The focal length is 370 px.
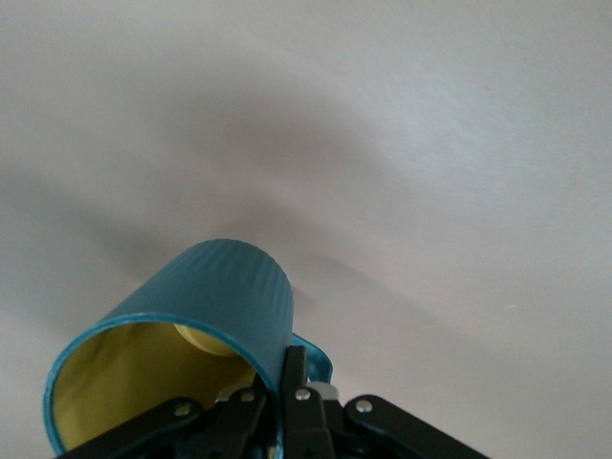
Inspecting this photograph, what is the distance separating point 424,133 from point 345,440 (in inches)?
7.50

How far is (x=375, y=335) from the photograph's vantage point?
281mm

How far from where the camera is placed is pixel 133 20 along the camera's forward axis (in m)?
0.234

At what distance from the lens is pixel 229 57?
0.235m

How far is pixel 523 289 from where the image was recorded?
260 mm

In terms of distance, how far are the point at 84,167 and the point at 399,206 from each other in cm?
22.5

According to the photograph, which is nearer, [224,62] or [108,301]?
[224,62]

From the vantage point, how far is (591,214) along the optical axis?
24.2cm

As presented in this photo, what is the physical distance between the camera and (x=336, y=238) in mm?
262

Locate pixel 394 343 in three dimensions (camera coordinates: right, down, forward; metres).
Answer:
(0.066, 0.086, 0.282)

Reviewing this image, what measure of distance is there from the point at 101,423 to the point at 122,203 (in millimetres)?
163

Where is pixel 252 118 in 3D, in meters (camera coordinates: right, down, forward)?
(-0.037, -0.075, 0.244)

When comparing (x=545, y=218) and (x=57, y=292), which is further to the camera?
(x=57, y=292)

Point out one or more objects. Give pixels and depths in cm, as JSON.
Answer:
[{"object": "cup", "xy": [207, 315], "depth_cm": 12.3}]

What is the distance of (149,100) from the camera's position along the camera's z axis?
24.7cm

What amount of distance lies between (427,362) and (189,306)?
0.221m

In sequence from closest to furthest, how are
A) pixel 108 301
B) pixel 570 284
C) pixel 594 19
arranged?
pixel 594 19 < pixel 570 284 < pixel 108 301

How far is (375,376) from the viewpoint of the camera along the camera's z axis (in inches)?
11.49
